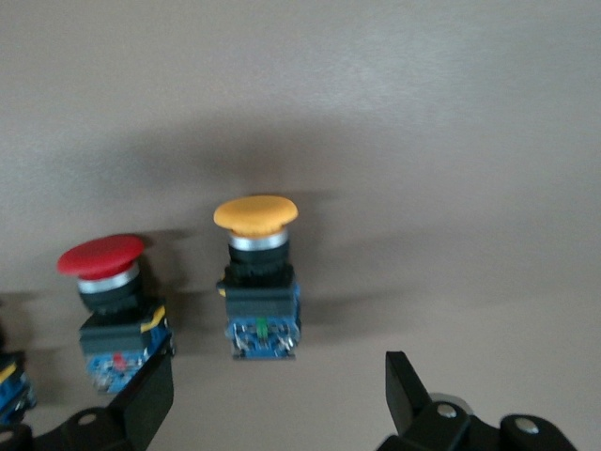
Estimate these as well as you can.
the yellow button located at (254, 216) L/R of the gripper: Left.
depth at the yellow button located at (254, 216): 7 inches.
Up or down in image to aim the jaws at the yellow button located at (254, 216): Up.
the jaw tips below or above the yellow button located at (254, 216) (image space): Below.
